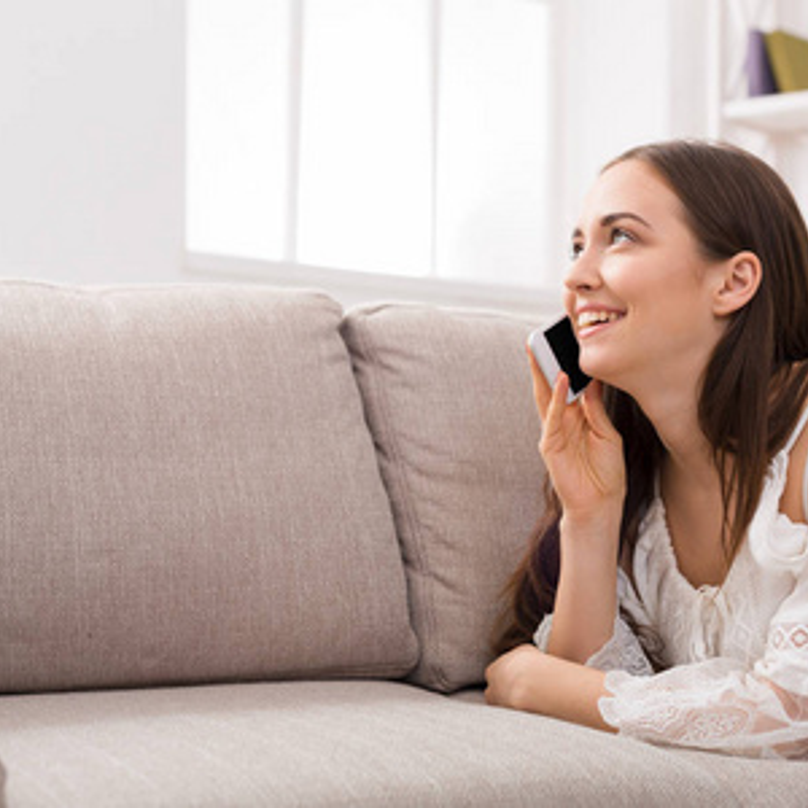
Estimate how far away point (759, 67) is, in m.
4.039
